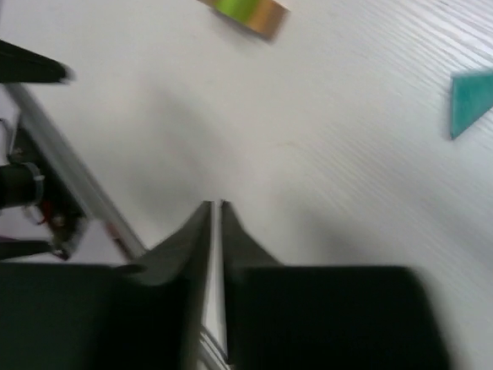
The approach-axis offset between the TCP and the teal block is 0.082 metres.
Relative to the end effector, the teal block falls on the right.
